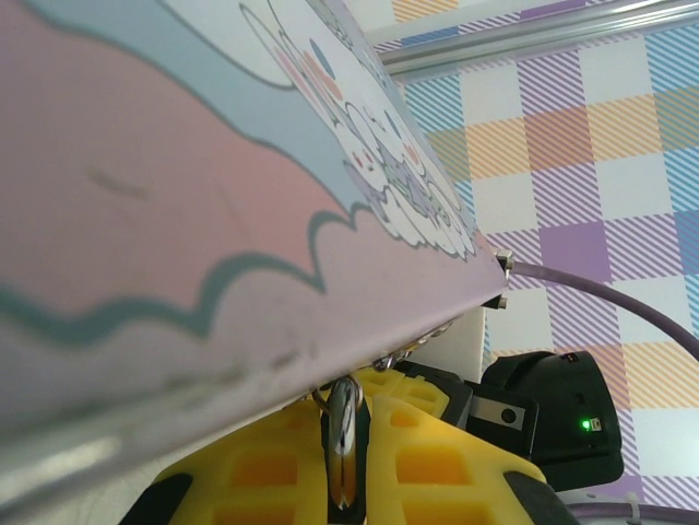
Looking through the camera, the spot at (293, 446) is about 7.2 centimetres away.
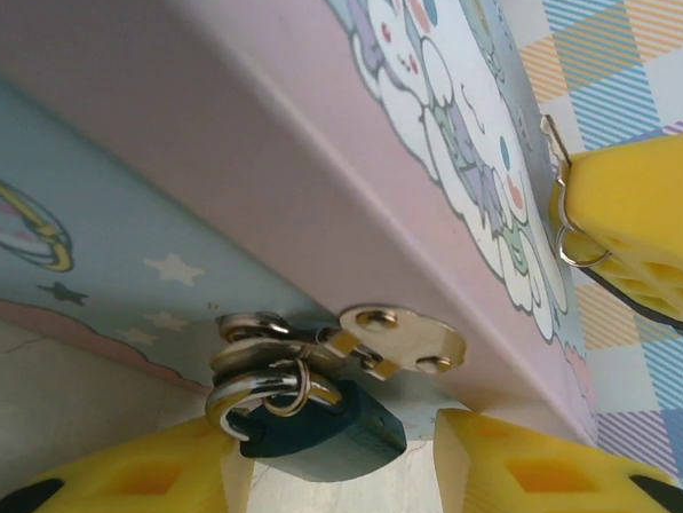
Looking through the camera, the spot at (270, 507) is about 11.4 centimetres away.
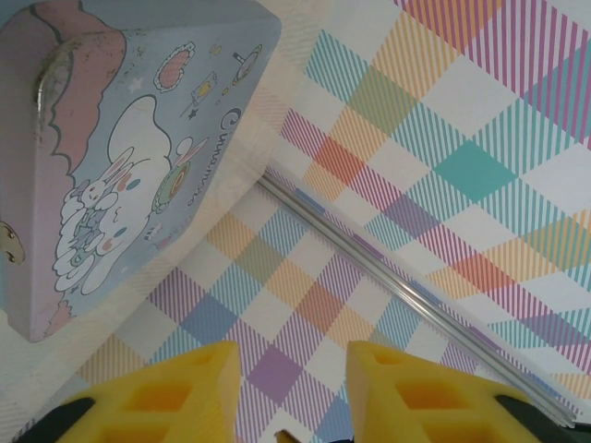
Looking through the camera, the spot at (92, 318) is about 48.7 centimetres away.
